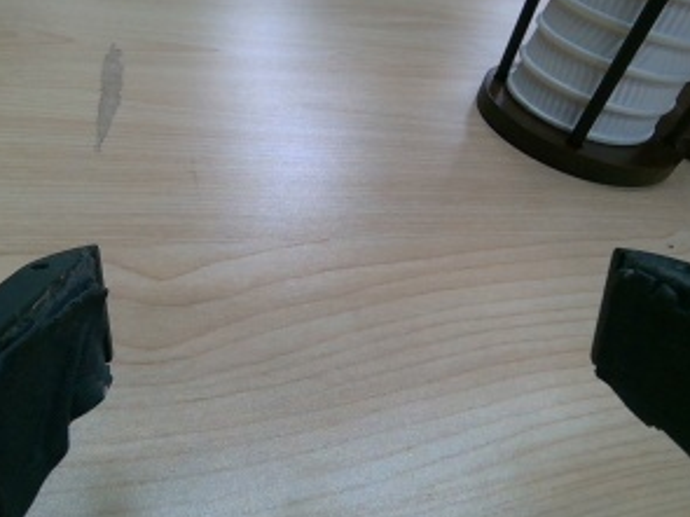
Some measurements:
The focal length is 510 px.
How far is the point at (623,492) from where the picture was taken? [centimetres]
13.8 centimetres
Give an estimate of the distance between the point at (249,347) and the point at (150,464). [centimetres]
4.0 centimetres
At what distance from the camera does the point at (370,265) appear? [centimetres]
17.6 centimetres
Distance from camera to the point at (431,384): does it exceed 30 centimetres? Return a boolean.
false
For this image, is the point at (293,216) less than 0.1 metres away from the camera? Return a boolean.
false
